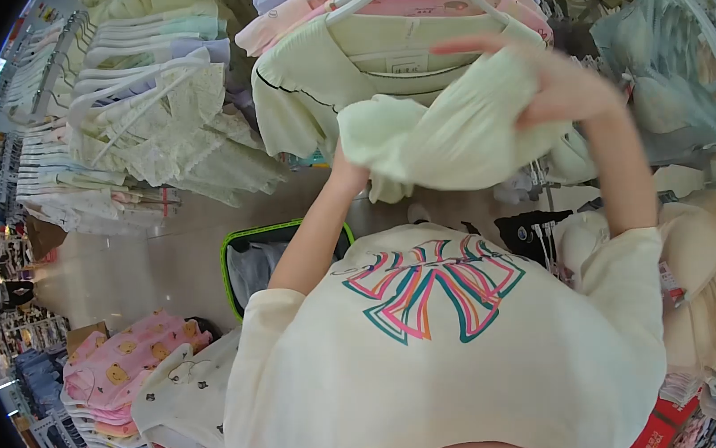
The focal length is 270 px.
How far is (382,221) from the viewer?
49.18 inches

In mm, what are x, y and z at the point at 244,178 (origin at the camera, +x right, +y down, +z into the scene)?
(-334, -132, 747)

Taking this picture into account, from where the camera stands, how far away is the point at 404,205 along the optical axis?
1280mm

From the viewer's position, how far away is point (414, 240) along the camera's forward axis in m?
0.345

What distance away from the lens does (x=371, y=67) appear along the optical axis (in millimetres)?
326

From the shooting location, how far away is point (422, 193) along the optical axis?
1.326 meters

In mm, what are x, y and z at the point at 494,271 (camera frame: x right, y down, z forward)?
(123, 44, 223)

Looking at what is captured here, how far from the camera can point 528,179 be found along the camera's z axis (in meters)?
0.730

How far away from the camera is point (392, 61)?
322 millimetres

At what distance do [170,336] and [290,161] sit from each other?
0.890 metres

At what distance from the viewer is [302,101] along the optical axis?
372mm

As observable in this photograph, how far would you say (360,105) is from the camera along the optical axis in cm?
26.0

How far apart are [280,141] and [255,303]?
11.80 inches

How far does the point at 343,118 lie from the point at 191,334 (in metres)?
1.050

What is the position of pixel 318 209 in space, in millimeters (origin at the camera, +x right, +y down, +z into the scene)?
(-48, -18, 329)
